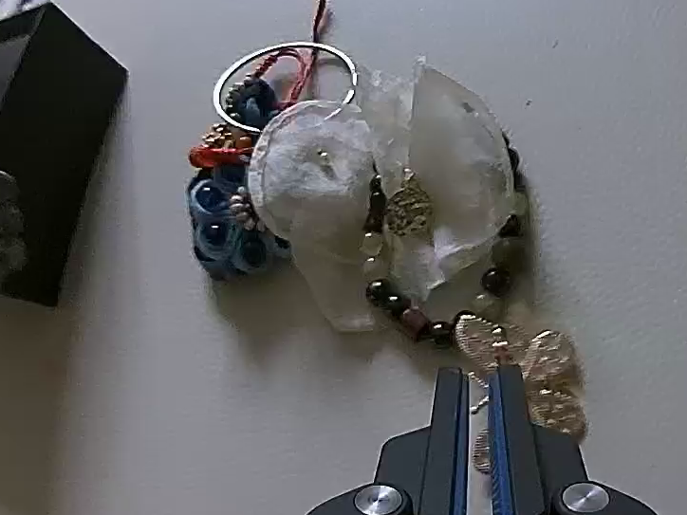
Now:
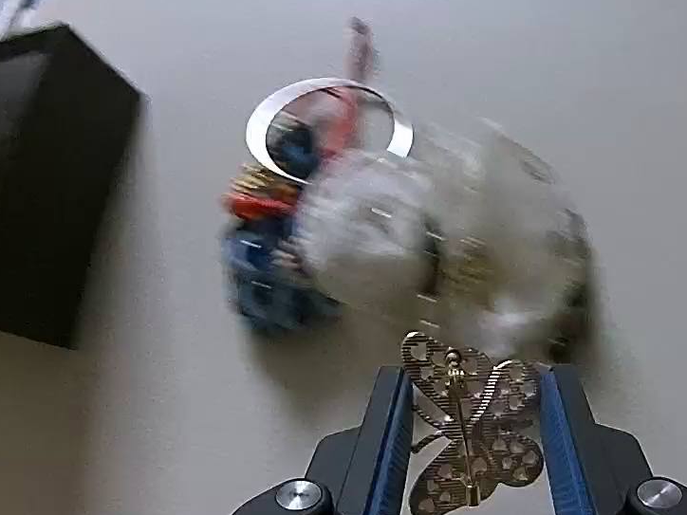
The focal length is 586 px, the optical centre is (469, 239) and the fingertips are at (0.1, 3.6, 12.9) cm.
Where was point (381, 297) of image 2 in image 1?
[327, 235]
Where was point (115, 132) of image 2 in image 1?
[101, 104]
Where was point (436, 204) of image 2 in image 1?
[377, 145]
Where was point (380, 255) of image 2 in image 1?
[323, 193]
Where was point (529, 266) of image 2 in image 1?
[463, 198]
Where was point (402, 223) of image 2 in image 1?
[343, 162]
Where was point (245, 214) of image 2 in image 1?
[202, 163]
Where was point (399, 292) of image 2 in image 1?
[343, 230]
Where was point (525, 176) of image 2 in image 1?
[459, 111]
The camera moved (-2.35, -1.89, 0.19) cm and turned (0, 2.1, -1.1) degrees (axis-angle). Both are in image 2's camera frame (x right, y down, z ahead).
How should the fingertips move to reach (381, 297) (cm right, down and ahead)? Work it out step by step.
Match in image 1: (327, 235)
Lens distortion: small
Corrected for the turn = (327, 235) rotated by (0, -2.1, 1.1) degrees = (304, 232)
Parallax in x = 304 - 381 = -77 px
Pixels from centre = 304 - 469 = -165 px
Depth = (focal length * move right - pixels from centre * move ahead) / parallax = (586 * (-2.35) - (-165) * 0.19) / (-77) = (-1377.1 - (-31.35)) / (-77) = -1345.75 / (-77) = 17.5 cm
Right of the camera = (x - centre x) * depth / focal length = (381 - 469) * 17.5 / 586 = -2.6 cm
Down from the camera = (y - centre y) * depth / focal length = (297 - 239) * 17.5 / 586 = 1.7 cm
Offset = (right, down, depth) - fingertips = (-2.6, 1.7, 17.5) - (0.1, 3.6, 12.9) = (-2.7, -1.9, 4.6) cm
Would the fingertips close on that exact spot? no
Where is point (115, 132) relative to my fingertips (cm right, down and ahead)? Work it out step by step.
Match in image 1: (101, 104)
Lens distortion: too large to triangulate
Depth: about 21.6 cm
Right of the camera: about -15.3 cm
Down from the camera: about -4.6 cm
Offset = (right, down, depth) - fingertips = (-15.3, -4.6, 21.6) - (0.1, 3.6, 12.9) = (-15.4, -8.2, 8.7) cm
Would the fingertips close on that exact spot? no
